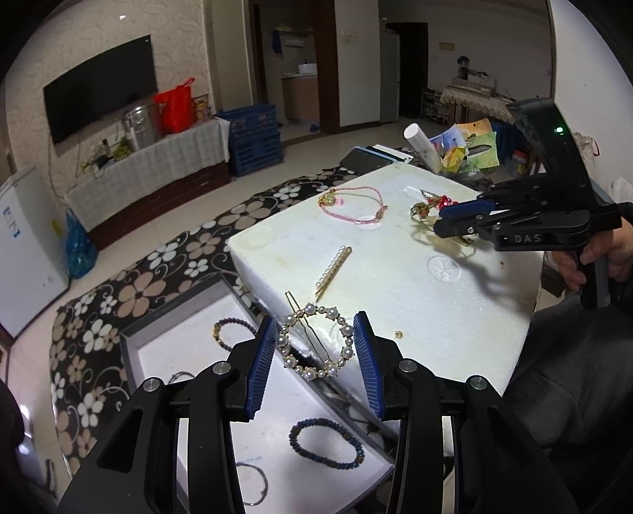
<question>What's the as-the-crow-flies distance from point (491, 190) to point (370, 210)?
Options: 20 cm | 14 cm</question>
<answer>14 cm</answer>
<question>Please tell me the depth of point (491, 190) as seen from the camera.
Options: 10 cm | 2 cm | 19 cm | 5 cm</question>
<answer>19 cm</answer>
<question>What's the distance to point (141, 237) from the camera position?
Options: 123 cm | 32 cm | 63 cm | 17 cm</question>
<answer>123 cm</answer>
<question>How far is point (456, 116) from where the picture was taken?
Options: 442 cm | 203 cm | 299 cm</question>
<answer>203 cm</answer>
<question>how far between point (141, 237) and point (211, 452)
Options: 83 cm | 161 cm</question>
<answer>161 cm</answer>
